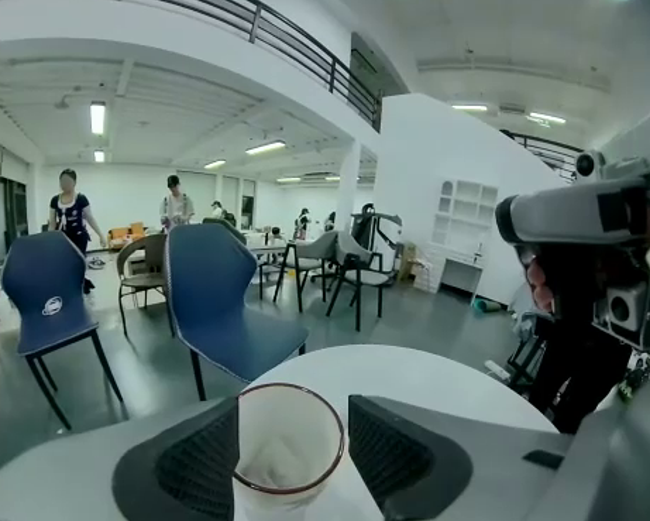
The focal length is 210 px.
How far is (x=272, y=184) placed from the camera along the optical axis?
7.071 meters

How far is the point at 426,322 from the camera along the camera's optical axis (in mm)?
2709

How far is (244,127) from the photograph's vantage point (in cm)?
456.2

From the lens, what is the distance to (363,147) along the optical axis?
498.3 cm

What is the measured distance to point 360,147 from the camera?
483.4cm

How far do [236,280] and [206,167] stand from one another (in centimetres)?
720.1

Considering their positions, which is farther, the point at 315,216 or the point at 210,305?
the point at 315,216

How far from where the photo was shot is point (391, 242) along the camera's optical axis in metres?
3.943

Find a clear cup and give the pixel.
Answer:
[289, 425]

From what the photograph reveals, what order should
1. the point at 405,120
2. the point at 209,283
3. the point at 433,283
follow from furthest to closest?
the point at 405,120 → the point at 433,283 → the point at 209,283

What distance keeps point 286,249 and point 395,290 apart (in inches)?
96.41

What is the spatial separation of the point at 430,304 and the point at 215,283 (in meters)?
3.517

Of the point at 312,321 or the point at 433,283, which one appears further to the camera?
the point at 433,283

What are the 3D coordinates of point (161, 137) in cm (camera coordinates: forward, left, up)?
(440.1, 415.7, 345.1)

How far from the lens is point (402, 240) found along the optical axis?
5068 mm

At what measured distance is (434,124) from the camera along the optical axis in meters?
4.529

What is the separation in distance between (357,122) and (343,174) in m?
1.223

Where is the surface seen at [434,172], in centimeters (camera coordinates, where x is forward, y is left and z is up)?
(461.6, -251.4, 203.1)
